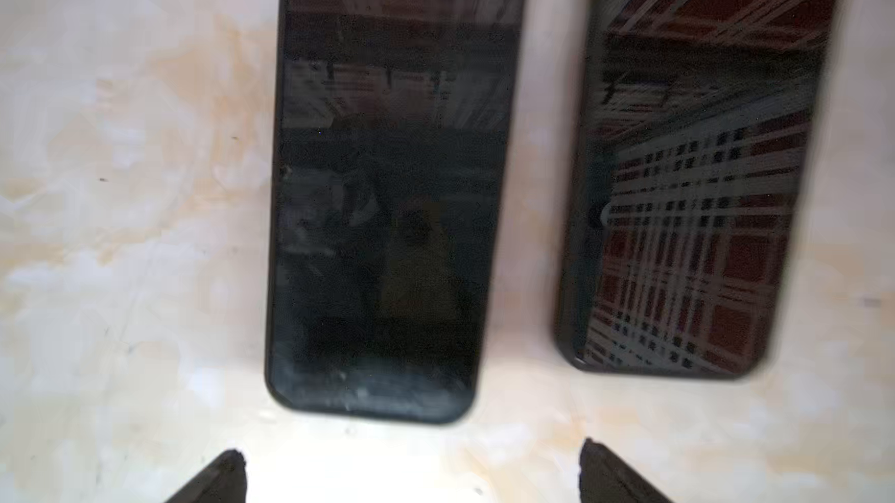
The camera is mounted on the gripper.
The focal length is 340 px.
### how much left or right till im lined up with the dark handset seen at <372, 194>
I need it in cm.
1.1 left

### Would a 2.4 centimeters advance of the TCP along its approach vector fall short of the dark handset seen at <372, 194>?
Yes.

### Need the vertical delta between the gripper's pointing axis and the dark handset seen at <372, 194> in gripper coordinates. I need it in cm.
6.1 up

